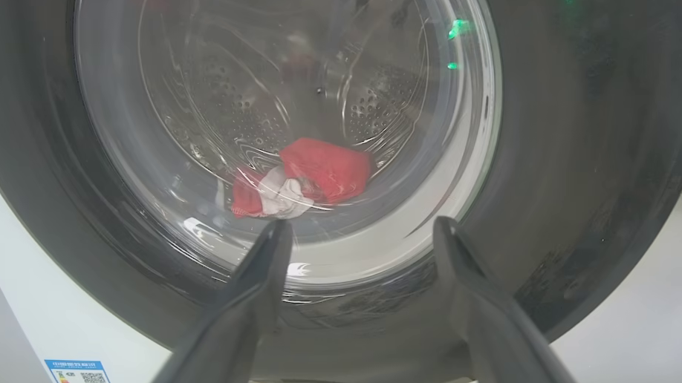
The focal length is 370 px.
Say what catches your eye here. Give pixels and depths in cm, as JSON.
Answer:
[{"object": "clothes", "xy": [317, 175], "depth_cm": 40.6}]

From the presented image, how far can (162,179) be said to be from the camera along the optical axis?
350 millimetres

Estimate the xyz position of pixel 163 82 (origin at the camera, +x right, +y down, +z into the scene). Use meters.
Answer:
(-0.159, -0.099, 0.326)

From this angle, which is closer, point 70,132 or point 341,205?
point 70,132

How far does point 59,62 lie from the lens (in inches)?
10.80

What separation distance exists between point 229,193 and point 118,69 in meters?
0.149

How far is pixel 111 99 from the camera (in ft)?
1.006

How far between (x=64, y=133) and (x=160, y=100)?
7.9 cm

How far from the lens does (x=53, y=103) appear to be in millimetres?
280

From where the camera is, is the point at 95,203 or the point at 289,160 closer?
the point at 95,203

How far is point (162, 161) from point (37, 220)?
0.106 meters

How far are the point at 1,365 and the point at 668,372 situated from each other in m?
1.097

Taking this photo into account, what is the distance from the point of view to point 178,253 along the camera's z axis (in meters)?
0.356

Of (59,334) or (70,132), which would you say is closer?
(70,132)

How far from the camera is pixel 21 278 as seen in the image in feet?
1.229

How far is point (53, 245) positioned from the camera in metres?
0.317

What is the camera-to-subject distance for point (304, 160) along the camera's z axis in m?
0.403

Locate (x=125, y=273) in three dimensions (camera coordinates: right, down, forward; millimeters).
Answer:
(-193, 74, 336)
